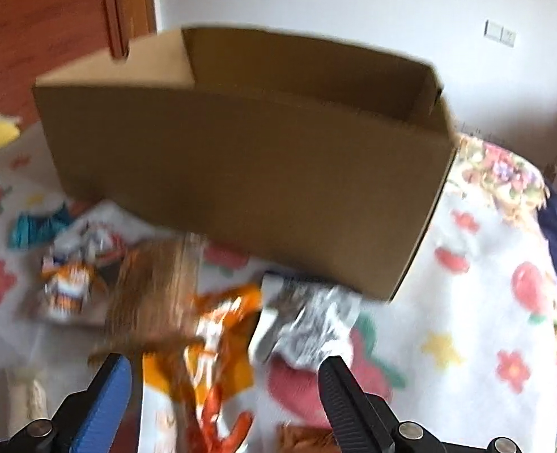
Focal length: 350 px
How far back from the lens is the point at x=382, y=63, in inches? That's 13.3 inches.
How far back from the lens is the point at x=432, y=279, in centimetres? I'd say 25.3 centimetres.
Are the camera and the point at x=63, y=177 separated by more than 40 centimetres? no
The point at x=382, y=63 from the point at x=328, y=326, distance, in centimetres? I'd say 28.8 centimetres.
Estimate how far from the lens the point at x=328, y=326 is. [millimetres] Depth: 195 millimetres.
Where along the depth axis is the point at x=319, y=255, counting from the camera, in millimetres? Around 226 millimetres.
